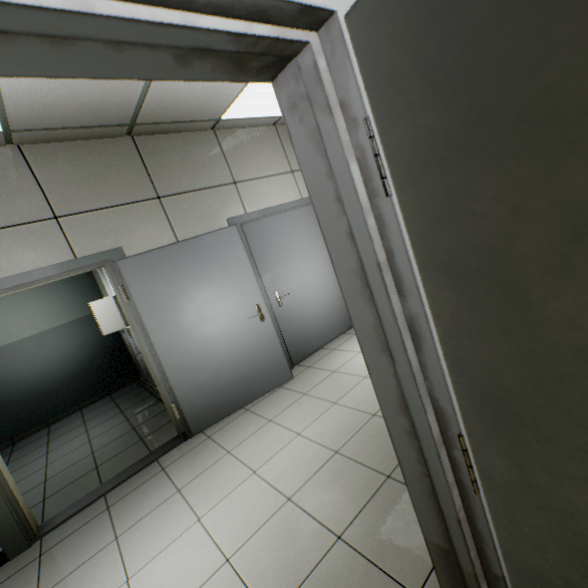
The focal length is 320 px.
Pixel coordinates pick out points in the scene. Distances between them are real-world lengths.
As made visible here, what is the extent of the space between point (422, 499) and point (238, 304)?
3.01 meters

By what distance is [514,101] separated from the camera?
0.46 metres

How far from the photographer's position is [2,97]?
227 centimetres

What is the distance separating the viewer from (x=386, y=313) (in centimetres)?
80

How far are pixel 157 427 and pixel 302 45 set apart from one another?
4.52 metres

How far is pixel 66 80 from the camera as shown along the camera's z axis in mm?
2305

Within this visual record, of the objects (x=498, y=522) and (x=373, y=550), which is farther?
(x=373, y=550)

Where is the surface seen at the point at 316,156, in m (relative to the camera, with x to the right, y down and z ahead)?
(0.06, -0.36, 0.81)

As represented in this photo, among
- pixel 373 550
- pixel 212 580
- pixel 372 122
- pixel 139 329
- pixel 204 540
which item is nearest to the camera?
pixel 372 122

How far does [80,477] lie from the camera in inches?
144

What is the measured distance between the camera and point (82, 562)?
95.0 inches

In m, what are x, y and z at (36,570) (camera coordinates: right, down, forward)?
(-1.93, 2.07, 2.50)

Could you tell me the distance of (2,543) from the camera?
2.69 m

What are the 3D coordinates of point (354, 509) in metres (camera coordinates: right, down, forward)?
(0.38, 1.33, 2.02)

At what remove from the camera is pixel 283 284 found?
4.49 meters

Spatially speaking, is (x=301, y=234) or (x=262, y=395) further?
(x=301, y=234)

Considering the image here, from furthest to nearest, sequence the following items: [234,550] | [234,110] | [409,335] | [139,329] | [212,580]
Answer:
[234,110]
[139,329]
[234,550]
[212,580]
[409,335]

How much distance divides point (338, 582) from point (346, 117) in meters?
2.08

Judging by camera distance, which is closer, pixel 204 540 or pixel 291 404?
pixel 204 540

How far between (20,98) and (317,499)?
3.53 metres

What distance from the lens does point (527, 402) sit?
2.08 ft

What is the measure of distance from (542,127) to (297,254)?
4246mm

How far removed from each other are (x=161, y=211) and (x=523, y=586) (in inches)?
151
